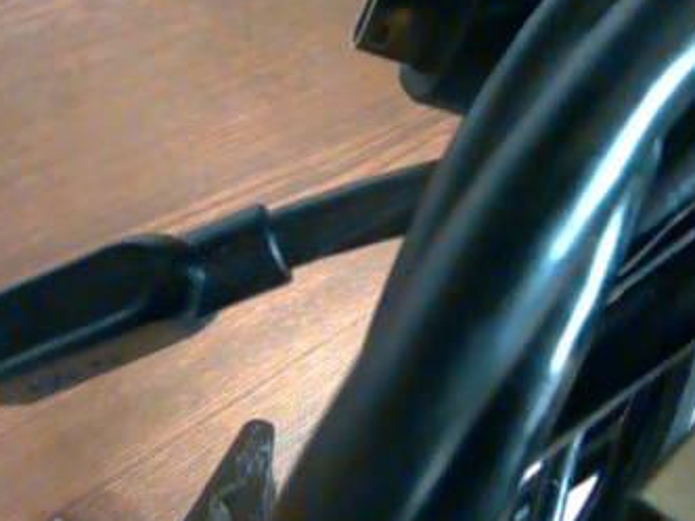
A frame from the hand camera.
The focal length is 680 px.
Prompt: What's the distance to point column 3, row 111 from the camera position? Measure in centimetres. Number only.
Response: 35.4

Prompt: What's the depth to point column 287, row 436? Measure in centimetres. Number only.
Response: 35.3

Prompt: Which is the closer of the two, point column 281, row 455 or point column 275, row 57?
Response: point column 281, row 455

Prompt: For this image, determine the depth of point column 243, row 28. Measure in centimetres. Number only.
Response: 43.6

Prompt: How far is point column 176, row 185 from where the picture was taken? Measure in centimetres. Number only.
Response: 37.7

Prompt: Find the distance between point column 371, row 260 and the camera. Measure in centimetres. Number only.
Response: 40.9

